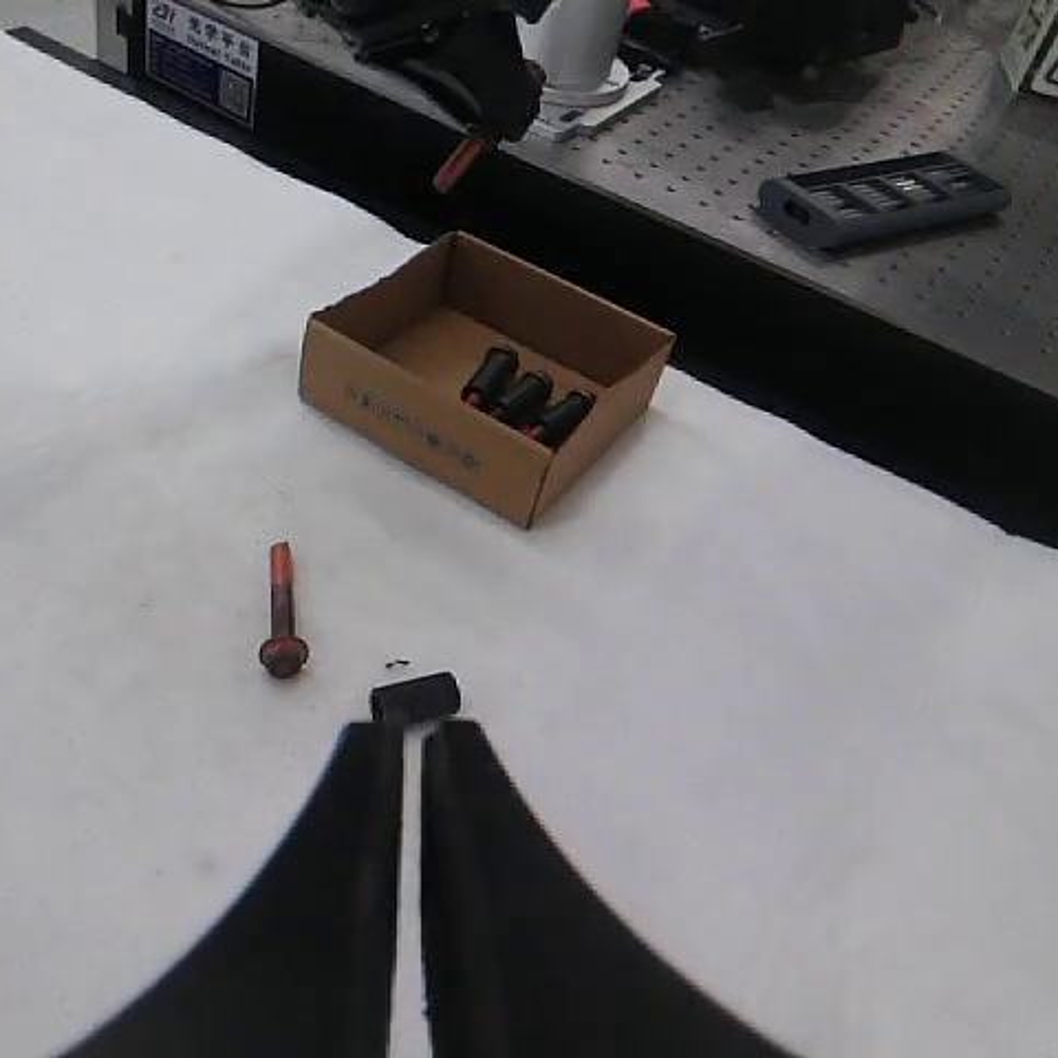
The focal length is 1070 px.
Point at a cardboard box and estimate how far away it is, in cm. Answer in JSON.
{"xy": [415, 406], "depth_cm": 54.9}
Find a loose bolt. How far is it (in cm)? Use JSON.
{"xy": [283, 607], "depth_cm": 47.1}
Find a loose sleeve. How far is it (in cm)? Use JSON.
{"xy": [415, 697], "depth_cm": 44.6}
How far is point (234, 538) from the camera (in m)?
0.512
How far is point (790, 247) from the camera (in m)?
0.702
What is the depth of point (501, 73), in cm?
48.9
